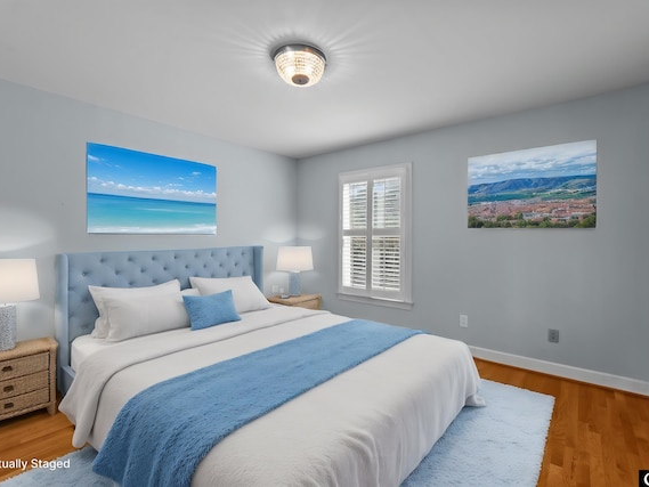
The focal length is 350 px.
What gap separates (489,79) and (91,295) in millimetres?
3717

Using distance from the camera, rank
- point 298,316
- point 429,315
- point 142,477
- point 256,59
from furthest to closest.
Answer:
point 429,315 > point 298,316 > point 256,59 > point 142,477

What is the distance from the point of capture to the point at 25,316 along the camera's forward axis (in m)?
2.83

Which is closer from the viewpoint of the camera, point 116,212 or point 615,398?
point 615,398

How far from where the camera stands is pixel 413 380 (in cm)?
193

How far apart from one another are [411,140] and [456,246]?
135 cm

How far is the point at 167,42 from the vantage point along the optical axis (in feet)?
7.17

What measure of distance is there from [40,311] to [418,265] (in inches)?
143

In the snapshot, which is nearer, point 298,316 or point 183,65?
point 183,65

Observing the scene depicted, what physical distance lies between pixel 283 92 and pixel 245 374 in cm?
220

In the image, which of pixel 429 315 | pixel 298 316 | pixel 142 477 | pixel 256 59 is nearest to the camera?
pixel 142 477

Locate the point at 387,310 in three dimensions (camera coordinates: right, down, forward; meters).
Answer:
(0.79, 0.84, 4.33)

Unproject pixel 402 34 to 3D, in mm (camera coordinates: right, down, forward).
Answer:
(469, -1258, 2087)

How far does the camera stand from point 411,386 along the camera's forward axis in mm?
1869

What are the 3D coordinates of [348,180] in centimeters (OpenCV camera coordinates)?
(33, -84, 466)

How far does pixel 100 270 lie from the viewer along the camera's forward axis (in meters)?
3.13

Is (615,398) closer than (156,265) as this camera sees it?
Yes

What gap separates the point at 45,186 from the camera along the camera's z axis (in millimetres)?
2917

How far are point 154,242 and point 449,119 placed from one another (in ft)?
10.8

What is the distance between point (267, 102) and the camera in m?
3.09

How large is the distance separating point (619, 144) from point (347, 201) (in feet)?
9.34

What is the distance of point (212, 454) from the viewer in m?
1.31

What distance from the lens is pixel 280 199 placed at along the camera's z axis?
4.97 metres
